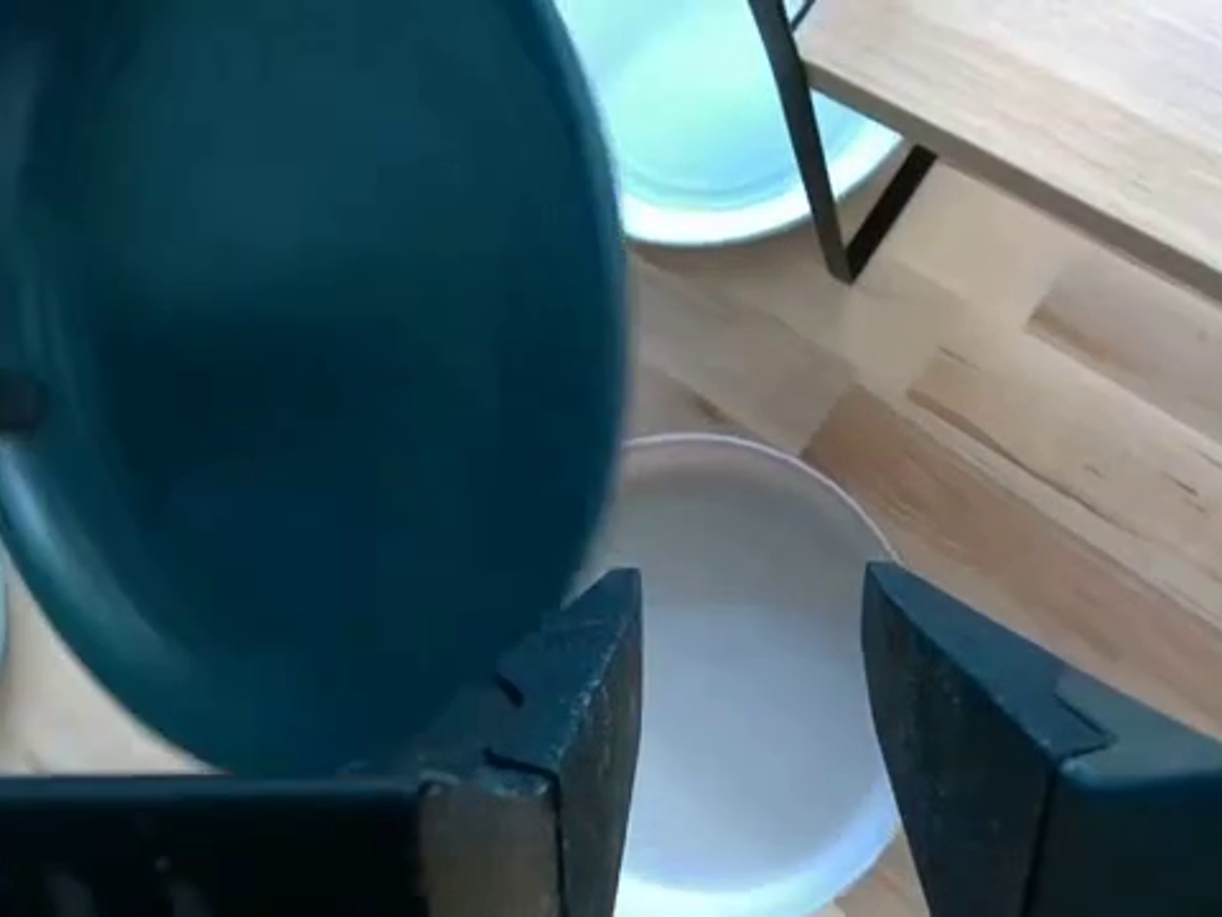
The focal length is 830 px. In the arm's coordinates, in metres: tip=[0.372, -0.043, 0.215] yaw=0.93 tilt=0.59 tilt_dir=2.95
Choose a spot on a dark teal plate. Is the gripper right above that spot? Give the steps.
Dark teal plate: pixel (273, 243)
Going straight down, the gripper lands at: (865, 599)
Gap right in the picture ≈ -0.120 m
Gap up in the picture ≈ 0.080 m
Picture right, in the arm's axes = (cos(yaw), sin(yaw)) = (cos(0.93), sin(0.93)) = (0.598, 0.802)
Picture up, in the arm's axes = (-sin(yaw), cos(yaw)) = (-0.802, 0.598)
Move = gap right × picture right + gap up × picture up = -0.120 × (0.598, 0.802) + 0.080 × (-0.802, 0.598) = (-0.136, -0.048) m
Goal = tip + move = (0.372, -0.043) + (-0.136, -0.048) = (0.236, -0.091) m
Distance to move = √((-0.136)² + (-0.048)²) = 0.144 m
Lined up (within 0.02 m)? 0.144 ≥ 0.02, so no
